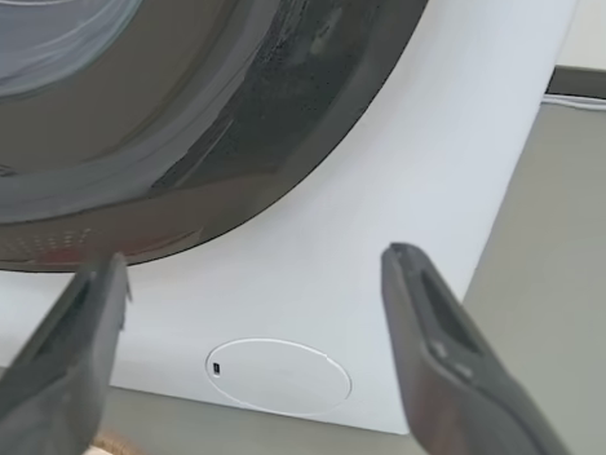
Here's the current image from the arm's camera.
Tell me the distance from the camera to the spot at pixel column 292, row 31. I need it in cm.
21.1 centimetres
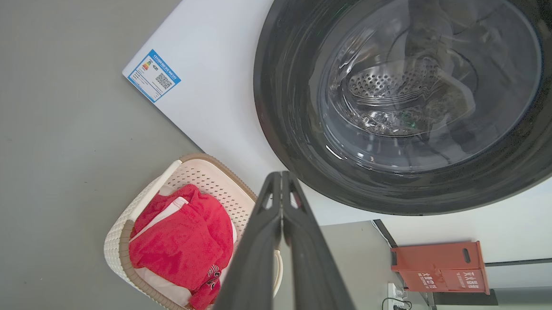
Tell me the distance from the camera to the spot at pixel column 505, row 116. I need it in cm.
31.9 centimetres
